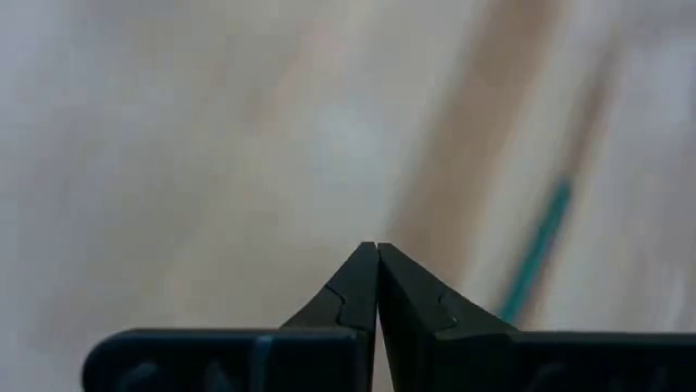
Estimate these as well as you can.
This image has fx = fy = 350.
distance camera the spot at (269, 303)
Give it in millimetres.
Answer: 124 mm
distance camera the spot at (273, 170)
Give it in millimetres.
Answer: 129 mm
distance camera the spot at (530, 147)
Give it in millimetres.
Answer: 165 mm
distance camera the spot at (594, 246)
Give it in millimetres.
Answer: 171 mm
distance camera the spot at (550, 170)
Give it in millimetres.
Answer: 167 mm
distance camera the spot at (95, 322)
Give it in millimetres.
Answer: 108 mm
